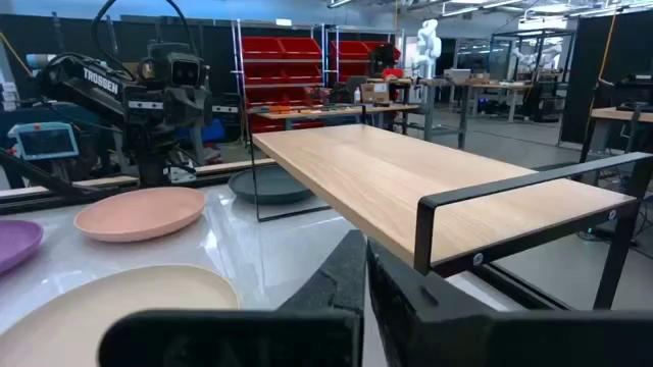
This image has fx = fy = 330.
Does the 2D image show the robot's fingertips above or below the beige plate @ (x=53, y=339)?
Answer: above
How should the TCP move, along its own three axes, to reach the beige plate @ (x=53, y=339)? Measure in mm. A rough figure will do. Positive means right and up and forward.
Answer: -260, -180, 132
